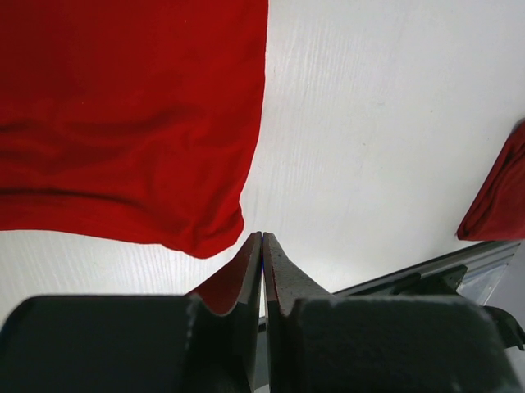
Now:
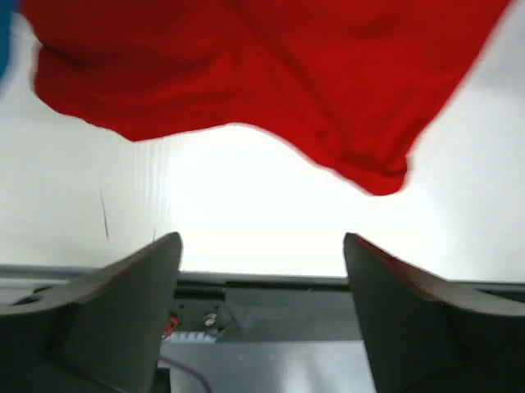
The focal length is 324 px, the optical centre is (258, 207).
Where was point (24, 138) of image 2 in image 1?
out of view
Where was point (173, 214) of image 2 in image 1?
hidden
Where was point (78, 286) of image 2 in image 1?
on the gripper
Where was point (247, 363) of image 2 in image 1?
out of view
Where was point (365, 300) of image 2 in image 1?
on the gripper
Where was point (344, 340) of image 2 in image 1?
hidden
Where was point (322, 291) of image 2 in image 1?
hidden
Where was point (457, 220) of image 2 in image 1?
[326, 238]
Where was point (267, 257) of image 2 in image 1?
hidden
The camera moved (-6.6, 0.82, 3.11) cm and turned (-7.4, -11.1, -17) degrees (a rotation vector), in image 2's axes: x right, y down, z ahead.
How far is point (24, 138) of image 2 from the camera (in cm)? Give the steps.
Same point in image 1: out of view, so can't triangulate
Depth: about 22.9 cm
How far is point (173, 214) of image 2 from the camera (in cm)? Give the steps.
Same point in image 1: hidden, so can't triangulate
Depth: about 29.4 cm
